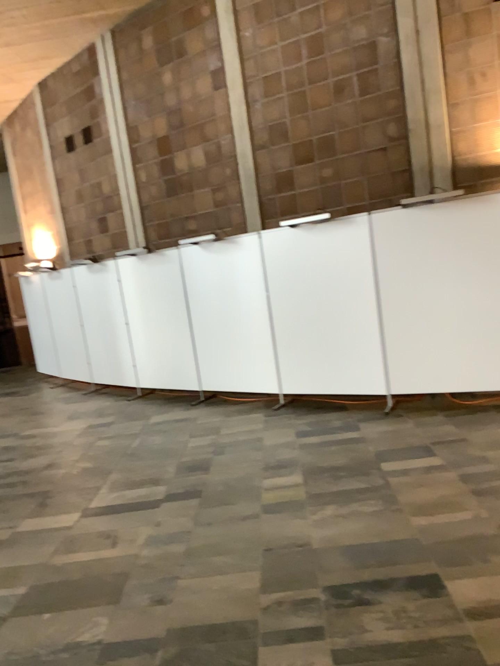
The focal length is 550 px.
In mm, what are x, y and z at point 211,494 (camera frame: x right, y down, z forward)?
(-274, 1222, 3982)

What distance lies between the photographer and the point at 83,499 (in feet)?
13.9

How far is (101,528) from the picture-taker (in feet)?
12.2

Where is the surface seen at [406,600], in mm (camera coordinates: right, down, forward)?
(733, 1283, 2561)

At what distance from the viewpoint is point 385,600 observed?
8.47 ft

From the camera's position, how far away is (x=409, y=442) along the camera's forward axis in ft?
14.7

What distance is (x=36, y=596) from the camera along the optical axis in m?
3.02

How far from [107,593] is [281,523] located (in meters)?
1.10

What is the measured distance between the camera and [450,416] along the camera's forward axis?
4.96 m

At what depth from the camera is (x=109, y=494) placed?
4.25 m

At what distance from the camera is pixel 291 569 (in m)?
2.91

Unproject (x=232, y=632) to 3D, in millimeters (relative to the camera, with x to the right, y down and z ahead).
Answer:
(-77, 1389, 2490)

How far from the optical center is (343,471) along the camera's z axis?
4.08 m

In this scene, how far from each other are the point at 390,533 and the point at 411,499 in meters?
0.43
